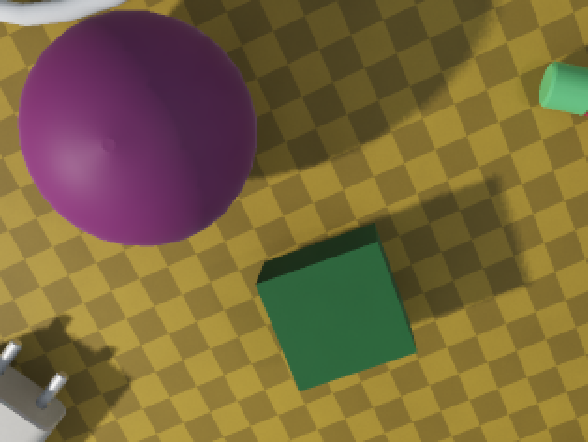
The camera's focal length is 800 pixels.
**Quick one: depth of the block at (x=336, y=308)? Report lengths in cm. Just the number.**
25.0

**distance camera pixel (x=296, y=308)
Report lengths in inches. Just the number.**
9.9

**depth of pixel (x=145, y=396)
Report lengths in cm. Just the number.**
29.2

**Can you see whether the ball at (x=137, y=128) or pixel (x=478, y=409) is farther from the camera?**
pixel (x=478, y=409)

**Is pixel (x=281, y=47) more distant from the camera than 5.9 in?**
Yes.

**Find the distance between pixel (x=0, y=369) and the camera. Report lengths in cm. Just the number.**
27.9

